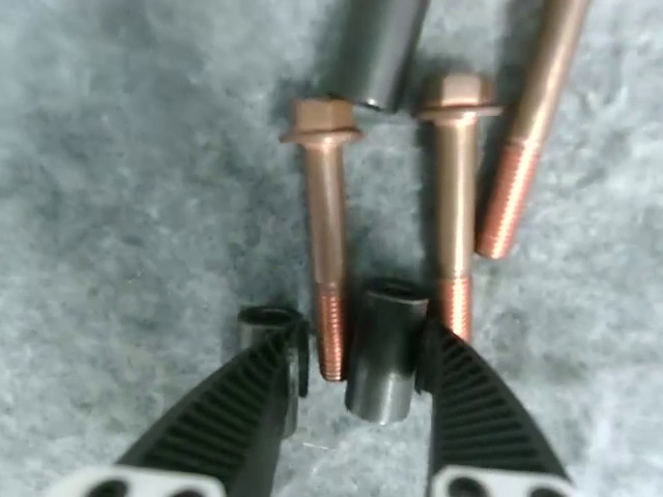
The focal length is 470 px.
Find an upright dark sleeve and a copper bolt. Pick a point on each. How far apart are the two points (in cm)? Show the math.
Upright dark sleeve: at (386, 352), depth ≈ 11.5 cm
Copper bolt: at (322, 218), depth ≈ 11.6 cm
Gap across the image ≈ 3.7 cm
Depth gap = 11.6 − 11.5 = 0.1 cm
Distance = √(gap across the image² + depth gap²) = √(3.7² + 0.1²) = 3.7 cm
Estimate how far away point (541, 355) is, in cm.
12.2
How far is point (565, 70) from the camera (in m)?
0.102
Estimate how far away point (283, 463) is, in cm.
14.3
